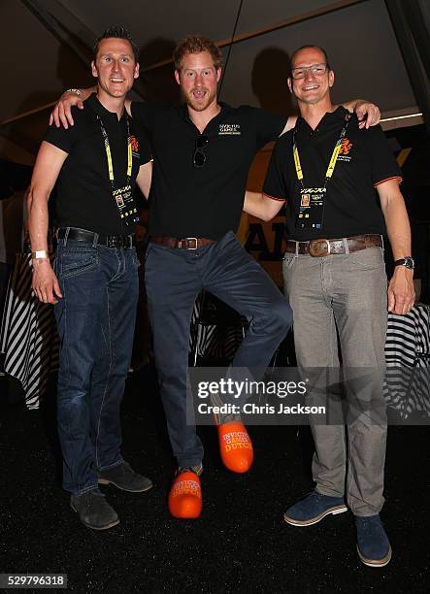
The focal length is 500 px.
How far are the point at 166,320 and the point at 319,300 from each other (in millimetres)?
634

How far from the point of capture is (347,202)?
6.55 ft

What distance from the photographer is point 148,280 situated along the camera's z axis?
6.96 feet

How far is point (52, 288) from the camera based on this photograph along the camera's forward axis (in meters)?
2.01

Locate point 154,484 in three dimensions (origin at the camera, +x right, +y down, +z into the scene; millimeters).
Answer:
(-292, 910, 2441)

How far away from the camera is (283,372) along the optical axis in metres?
4.22

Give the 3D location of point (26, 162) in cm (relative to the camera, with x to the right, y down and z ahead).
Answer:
(-356, -254, 952)

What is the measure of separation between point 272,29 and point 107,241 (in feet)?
17.4

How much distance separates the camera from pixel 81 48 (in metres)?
7.08

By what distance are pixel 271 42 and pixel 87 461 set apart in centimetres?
621

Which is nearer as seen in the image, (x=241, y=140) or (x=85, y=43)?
(x=241, y=140)

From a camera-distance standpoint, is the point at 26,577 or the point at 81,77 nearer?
the point at 26,577

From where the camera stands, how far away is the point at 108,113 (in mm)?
2182

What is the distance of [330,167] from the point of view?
203cm

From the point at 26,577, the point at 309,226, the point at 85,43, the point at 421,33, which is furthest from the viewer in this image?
the point at 85,43

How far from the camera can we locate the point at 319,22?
6105 mm

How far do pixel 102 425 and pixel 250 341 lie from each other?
32.6 inches

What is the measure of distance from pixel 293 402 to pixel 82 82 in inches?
251

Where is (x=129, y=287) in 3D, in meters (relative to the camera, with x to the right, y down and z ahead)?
(-0.38, -0.04, 2.23)

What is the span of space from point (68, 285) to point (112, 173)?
512mm

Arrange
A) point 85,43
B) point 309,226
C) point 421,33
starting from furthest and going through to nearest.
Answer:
point 85,43 → point 421,33 → point 309,226

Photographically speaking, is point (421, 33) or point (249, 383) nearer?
point (249, 383)

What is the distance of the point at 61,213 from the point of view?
214 cm
